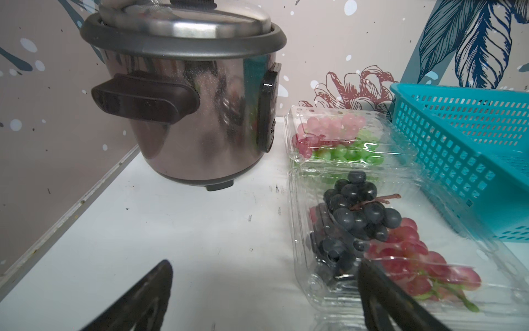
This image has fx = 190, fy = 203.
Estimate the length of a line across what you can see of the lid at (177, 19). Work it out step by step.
Physical size ≈ 15.2 cm
Edge pixels: (102, 19), (270, 19)
Size in pixels = 270 − 102 = 168 px
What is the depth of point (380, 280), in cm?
7.7
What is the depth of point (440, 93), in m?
0.335
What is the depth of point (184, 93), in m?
0.150
